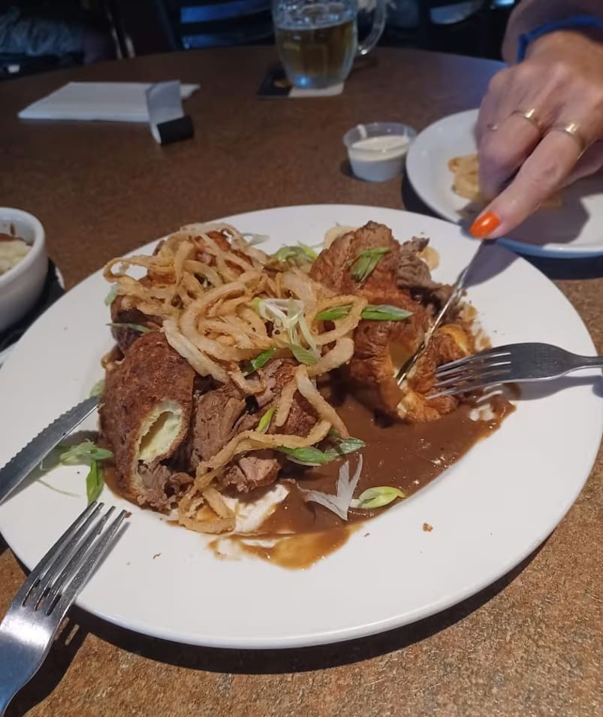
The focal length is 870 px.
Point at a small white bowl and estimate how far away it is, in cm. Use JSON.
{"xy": [378, 149], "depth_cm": 67.0}
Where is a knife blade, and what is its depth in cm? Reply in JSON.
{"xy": [441, 315], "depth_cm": 48.1}
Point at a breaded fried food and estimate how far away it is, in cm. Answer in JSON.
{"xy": [146, 411], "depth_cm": 41.9}
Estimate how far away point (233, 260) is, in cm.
48.9
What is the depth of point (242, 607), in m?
0.365
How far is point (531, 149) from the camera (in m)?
0.508
